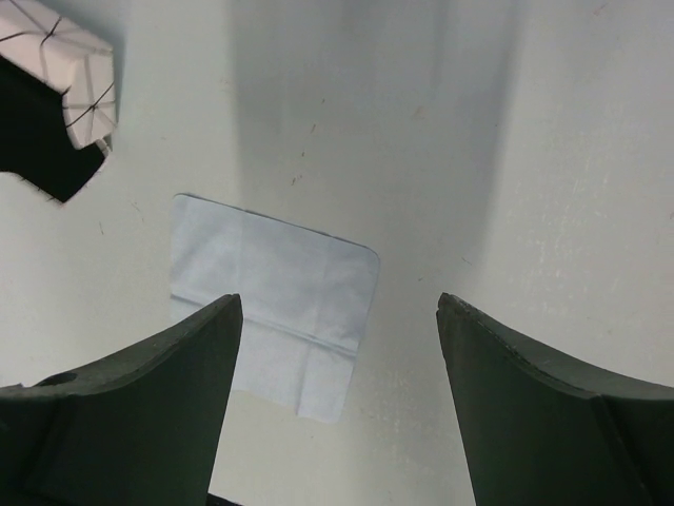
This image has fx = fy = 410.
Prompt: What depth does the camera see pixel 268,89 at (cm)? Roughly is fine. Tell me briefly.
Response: 22 cm, roughly.

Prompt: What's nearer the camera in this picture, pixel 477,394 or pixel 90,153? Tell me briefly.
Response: That would be pixel 477,394.

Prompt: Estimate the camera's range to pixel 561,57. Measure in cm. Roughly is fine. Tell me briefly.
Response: 17 cm.

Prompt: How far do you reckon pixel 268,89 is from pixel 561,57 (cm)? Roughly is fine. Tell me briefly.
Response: That's roughly 14 cm.

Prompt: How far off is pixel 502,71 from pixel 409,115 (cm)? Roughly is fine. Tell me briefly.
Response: Estimated: 4 cm.

